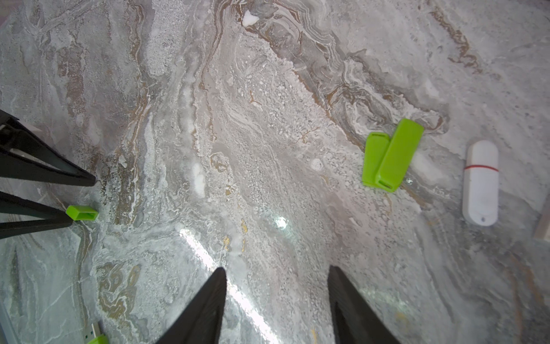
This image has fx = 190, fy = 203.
The spot at pixel (x=121, y=54) lies at roughly 9.8 inches from the camera.
Of the spot at pixel (x=224, y=152) and the spot at pixel (x=408, y=121), the one nearer the lens is the spot at pixel (x=408, y=121).
Comparing the spot at pixel (x=80, y=130) and the spot at pixel (x=468, y=190), the smaller distance from the camera belongs to the spot at pixel (x=468, y=190).
Looking through the camera, the spot at pixel (x=158, y=282) is about 6.9 inches away.
Along the camera's viewing axis, the spot at pixel (x=71, y=254) is 7.8 inches out.
The Euclidean distance from the spot at pixel (x=121, y=54) to the spot at pixel (x=408, y=121) measures 13.2 inches.
